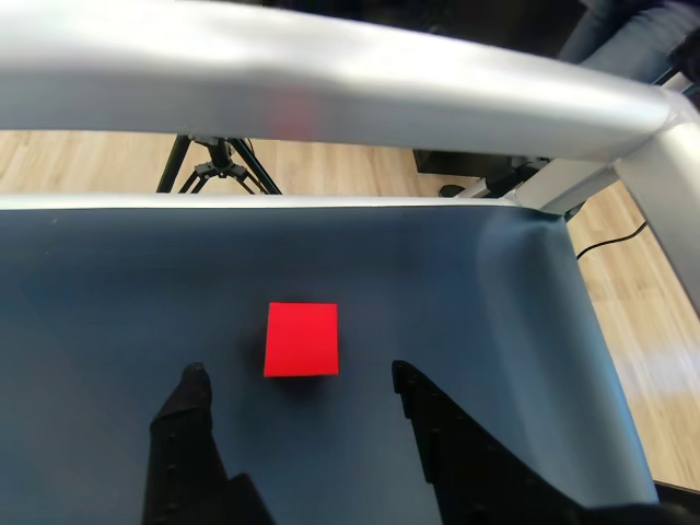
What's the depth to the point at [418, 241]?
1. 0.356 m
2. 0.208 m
2.

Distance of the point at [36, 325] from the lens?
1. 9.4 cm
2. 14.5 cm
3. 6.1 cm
2.

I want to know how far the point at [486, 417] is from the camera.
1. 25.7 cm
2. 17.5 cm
2.

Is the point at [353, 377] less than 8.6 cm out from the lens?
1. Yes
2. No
2.

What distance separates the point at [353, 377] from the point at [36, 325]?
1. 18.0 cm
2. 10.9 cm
1.

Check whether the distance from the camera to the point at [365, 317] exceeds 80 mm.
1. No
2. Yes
2.

